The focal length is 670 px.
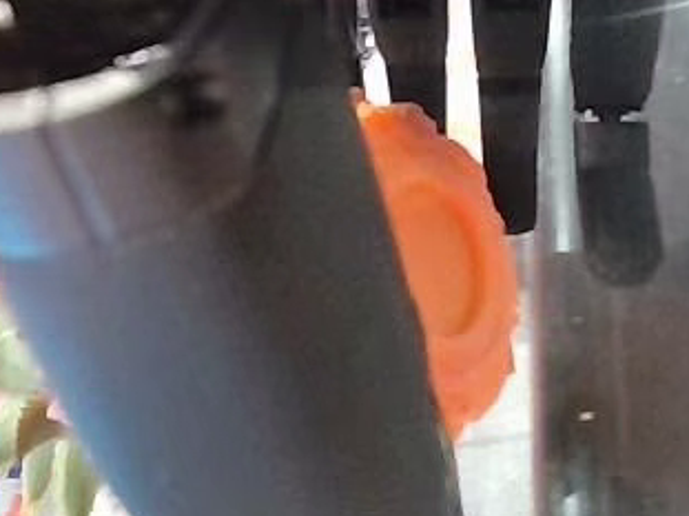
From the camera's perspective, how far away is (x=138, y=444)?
61mm

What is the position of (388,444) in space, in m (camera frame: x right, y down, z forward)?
(0.005, 0.018, 0.069)

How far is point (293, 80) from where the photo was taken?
51 millimetres

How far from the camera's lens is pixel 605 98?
0.12m

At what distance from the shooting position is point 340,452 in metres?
0.07

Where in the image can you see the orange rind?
(441, 284)

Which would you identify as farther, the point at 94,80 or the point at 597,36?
the point at 597,36

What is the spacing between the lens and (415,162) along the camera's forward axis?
123 mm

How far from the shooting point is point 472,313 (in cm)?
12.0

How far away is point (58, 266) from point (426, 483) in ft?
0.14

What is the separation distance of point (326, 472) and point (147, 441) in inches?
0.64

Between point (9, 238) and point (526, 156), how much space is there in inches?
4.03

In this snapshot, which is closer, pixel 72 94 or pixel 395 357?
pixel 72 94

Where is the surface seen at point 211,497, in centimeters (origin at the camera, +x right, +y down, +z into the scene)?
(-1.1, 2.1, 6.4)

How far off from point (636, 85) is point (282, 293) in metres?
0.09

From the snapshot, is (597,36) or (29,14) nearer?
(29,14)

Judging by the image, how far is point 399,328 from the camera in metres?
0.07

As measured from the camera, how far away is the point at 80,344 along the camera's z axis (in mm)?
55
